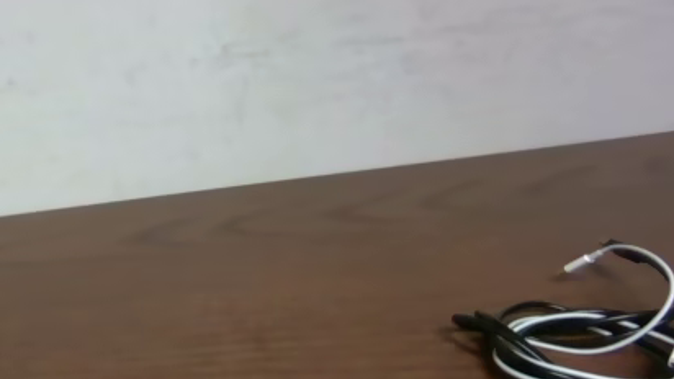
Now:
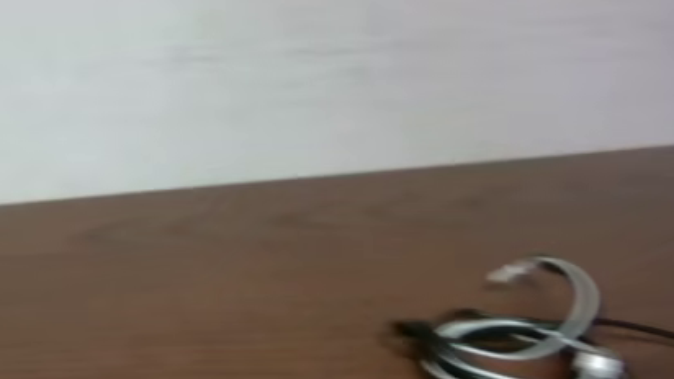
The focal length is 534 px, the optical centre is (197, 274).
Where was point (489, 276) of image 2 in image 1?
[557, 267]
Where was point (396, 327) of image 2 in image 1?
[456, 322]
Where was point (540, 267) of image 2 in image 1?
[613, 255]
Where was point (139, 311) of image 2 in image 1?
[192, 311]
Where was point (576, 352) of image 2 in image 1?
[660, 345]
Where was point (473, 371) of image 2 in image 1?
[544, 367]
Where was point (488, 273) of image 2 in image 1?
[555, 264]
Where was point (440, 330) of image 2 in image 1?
[505, 324]
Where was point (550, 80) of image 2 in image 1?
[618, 57]
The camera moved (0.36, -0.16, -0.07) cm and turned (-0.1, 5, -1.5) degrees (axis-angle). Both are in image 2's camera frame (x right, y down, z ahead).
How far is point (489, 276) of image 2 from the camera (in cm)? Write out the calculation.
In image 1: (557, 267)
Lens distortion: small
Corrected for the turn = (557, 267) rotated by (0.1, -5, 1.5) degrees = (493, 275)
Parallax in x = 493 - 489 = 4 px, too small to triangulate
Depth: about 43.6 cm
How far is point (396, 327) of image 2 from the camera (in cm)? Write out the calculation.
In image 1: (456, 322)
Lens distortion: small
Corrected for the turn = (456, 322) rotated by (0.1, -5, 1.5) degrees = (399, 325)
Parallax in x = 399 - 396 = 3 px, too small to triangulate
Depth: about 38.7 cm
